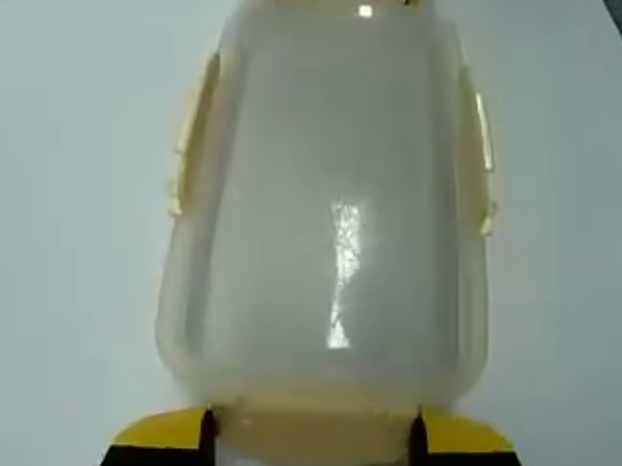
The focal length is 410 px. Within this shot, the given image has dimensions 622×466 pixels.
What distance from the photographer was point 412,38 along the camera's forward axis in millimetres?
187

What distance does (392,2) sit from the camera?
19.9 centimetres

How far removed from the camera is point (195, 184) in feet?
0.527

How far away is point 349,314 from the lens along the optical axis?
13.9 centimetres

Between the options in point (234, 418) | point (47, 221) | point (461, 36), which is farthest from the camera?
point (461, 36)

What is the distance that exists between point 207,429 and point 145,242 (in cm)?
9.6

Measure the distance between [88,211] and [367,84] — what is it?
5.56 inches

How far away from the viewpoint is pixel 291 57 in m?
0.183

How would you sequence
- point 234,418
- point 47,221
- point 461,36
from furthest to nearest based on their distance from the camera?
point 461,36 > point 47,221 > point 234,418

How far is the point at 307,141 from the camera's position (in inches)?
6.53

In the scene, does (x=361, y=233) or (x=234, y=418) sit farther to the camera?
(x=361, y=233)

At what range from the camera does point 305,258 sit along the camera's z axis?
148 millimetres

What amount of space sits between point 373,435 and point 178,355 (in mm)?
75

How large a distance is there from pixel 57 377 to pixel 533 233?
8.73 inches

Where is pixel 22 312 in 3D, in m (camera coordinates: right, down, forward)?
(-0.136, 0.039, 0.158)

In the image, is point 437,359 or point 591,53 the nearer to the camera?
point 437,359

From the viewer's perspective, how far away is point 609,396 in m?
0.142

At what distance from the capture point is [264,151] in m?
0.165

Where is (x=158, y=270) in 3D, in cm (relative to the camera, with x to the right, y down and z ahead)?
(-6.3, 1.6, 16.4)

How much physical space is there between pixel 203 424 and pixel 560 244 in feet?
0.538

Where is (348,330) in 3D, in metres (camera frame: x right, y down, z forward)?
(0.012, 0.033, 0.138)

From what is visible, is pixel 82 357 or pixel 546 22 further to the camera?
pixel 546 22
